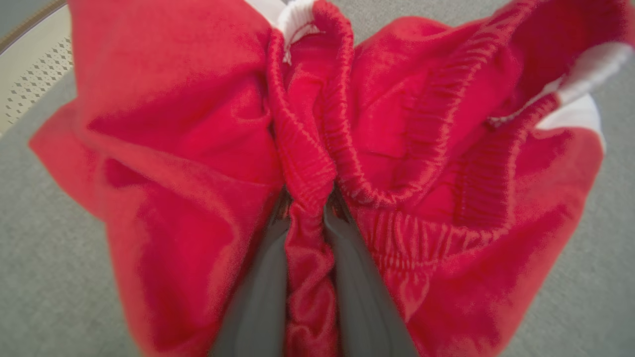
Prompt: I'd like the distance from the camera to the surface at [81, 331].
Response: 9 centimeters

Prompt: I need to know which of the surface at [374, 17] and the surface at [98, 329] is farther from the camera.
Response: the surface at [374, 17]

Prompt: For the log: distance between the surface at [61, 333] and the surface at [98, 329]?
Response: 2 centimeters

